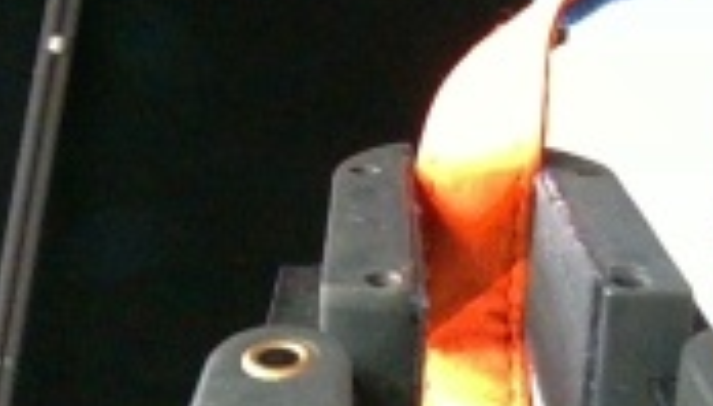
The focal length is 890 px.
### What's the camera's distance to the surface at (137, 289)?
127.5 cm

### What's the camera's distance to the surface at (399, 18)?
142.1 cm

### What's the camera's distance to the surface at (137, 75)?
127.0 cm

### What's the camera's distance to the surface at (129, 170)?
126.7 cm

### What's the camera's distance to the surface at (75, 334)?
124.5 cm

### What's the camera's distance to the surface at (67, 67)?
121.7 cm

